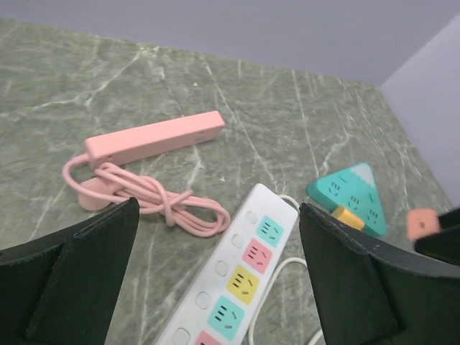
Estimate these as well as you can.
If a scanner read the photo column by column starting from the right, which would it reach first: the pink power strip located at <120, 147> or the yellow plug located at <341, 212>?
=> the yellow plug
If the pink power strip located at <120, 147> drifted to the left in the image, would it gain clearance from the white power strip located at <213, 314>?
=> yes
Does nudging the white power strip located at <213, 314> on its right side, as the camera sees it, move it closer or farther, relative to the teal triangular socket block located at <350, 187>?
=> farther
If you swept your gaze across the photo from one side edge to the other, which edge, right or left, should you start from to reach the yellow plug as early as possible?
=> right
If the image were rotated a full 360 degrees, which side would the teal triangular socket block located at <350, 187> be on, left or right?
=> right
